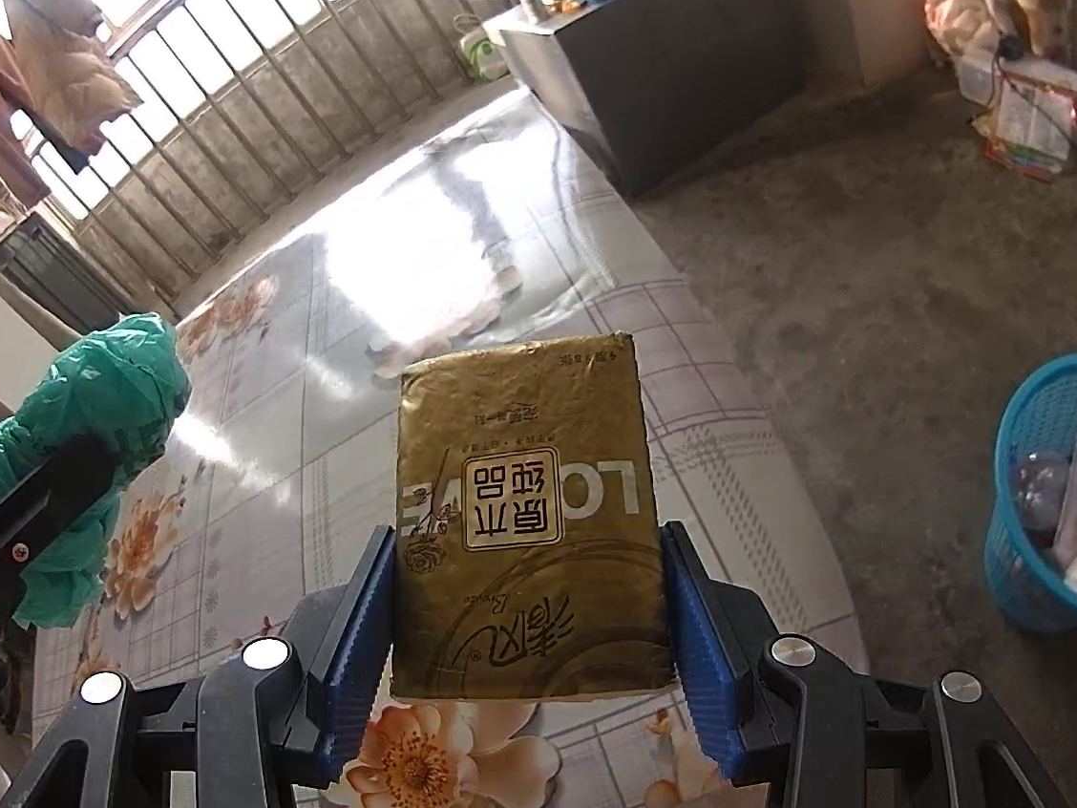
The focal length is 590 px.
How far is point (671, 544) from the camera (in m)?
0.110
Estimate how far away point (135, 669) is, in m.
0.314
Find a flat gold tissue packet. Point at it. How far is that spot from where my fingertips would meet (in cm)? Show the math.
Where the fingertips would meet: pixel (539, 564), depth ≈ 12.9 cm
Flat gold tissue packet: pixel (527, 524), depth ≈ 11.1 cm
Forward = object depth - fingertip depth = 11.1 - 12.9 = -1.8 cm
Right of the fingertips ≈ -0.2 cm
Down from the fingertips ≈ -1.3 cm
Total distance = √(forward² + right² + down²) = √((-1.8)² + (-0.2)² + (-1.3)²) = 2.2 cm
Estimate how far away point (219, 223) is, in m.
2.255
